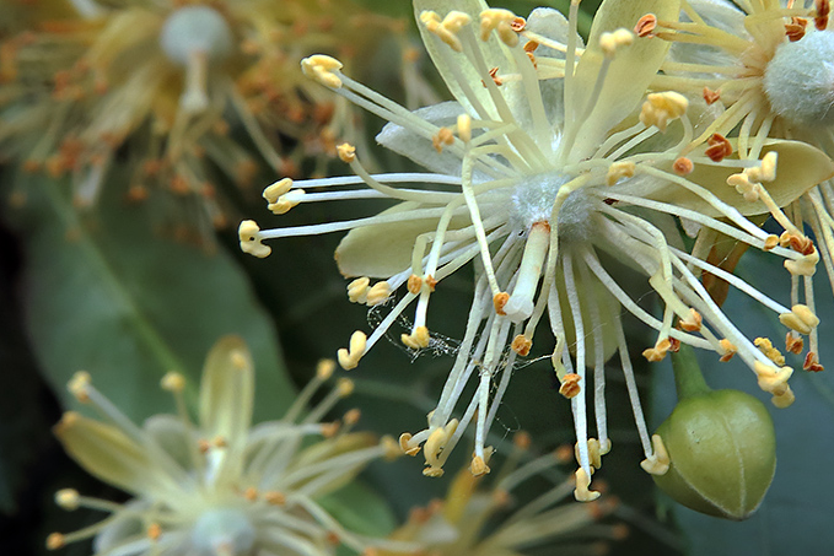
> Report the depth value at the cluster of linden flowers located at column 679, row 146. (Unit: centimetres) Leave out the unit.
5.7
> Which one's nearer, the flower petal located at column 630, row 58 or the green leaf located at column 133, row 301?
flower petal
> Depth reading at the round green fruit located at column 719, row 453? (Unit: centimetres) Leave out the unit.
5.6
